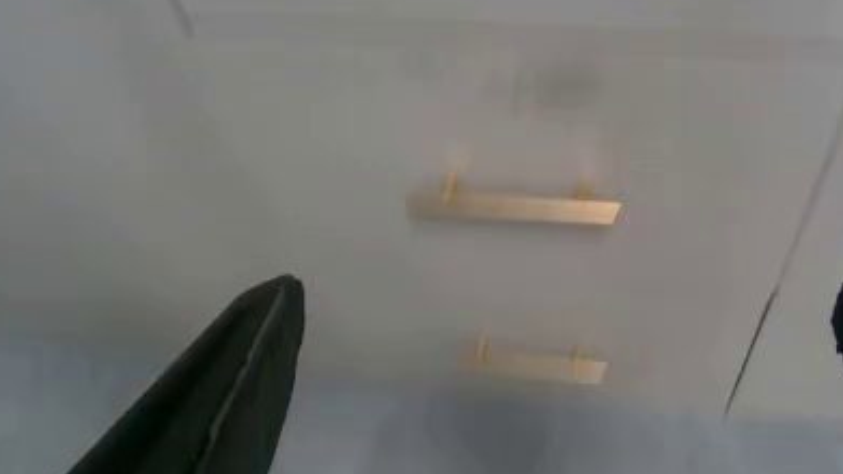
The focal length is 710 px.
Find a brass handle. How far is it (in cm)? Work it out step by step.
Location: (451, 203)
Edges: (428, 193), (619, 205)
Size in the image = √((619 − 428)² + (205 − 193)²) = 191 px
Real size ≈ 14.9 cm
Depth = focal length × real size / size in the image = 710 × 14.9 / 191 = 55.4 cm
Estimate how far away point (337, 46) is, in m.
0.440
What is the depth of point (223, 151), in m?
0.537
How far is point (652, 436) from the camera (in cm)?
80.5
